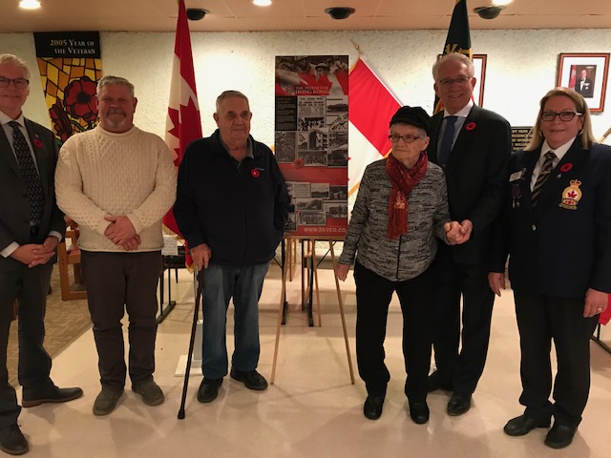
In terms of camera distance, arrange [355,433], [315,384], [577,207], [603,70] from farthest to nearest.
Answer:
[603,70]
[315,384]
[355,433]
[577,207]

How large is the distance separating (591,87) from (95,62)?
5685 mm

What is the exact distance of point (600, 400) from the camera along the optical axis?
2.66 metres

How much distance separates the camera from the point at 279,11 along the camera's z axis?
4.61 m

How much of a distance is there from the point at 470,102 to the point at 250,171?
3.84 feet

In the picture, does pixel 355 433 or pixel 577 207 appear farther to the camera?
pixel 355 433

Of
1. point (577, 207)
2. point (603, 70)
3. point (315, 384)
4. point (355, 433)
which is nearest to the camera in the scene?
point (577, 207)

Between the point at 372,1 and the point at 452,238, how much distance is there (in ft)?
9.83

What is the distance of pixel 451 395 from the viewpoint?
8.82 ft

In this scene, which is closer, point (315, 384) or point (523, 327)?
point (523, 327)

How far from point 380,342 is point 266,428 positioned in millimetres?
709

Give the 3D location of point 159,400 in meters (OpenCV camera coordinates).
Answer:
(-0.78, 0.92, 2.55)

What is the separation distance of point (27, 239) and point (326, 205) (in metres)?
1.56

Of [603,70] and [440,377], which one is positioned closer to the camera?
[440,377]

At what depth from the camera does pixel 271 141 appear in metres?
5.68

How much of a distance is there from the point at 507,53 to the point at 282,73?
146 inches

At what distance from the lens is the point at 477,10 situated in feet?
14.7

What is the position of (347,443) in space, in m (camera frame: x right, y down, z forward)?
(0.20, 1.01, 2.25)

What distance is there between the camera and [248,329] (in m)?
2.71

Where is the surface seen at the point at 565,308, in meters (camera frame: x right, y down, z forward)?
(1.14, 0.35, 2.08)

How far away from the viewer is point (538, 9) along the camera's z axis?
449 cm

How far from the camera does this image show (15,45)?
557cm

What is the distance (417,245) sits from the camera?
2197mm
